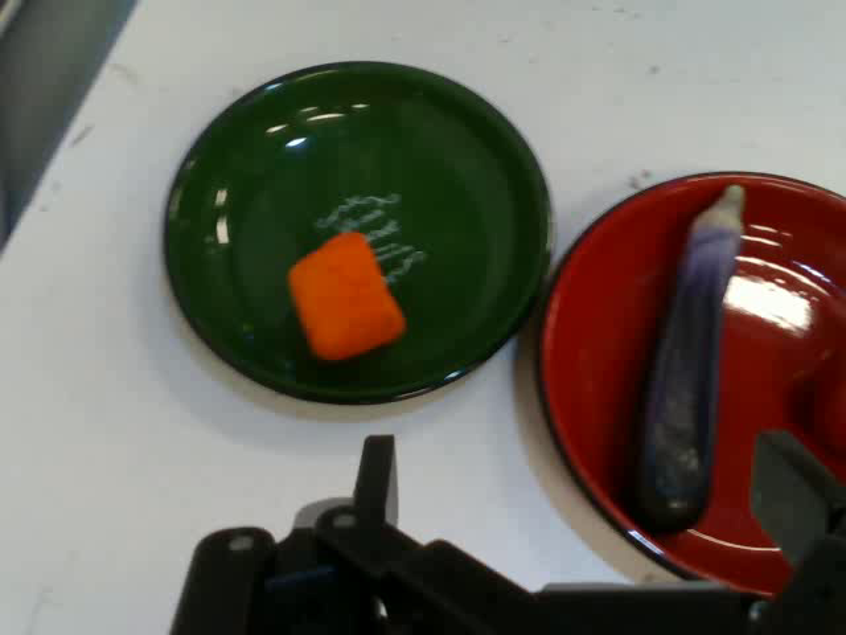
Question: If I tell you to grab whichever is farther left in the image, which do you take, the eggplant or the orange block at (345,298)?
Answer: the orange block

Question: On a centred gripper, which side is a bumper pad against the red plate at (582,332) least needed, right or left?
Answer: left

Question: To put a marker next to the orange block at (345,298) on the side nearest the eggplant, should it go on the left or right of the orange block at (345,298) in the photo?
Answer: right

